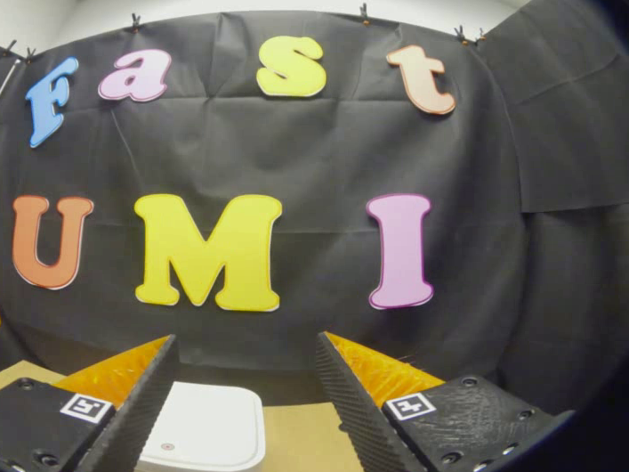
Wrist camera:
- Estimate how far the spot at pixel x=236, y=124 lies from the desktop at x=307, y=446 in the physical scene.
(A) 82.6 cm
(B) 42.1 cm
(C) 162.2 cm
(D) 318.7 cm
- A
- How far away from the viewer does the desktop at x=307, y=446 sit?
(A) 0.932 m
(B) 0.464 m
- B
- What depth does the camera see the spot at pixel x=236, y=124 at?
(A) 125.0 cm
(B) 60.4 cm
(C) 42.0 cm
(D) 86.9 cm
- B
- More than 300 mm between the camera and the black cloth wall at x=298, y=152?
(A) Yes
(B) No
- A
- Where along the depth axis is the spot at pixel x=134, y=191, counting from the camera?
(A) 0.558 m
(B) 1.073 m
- A
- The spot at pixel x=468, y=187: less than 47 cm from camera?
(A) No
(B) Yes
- A
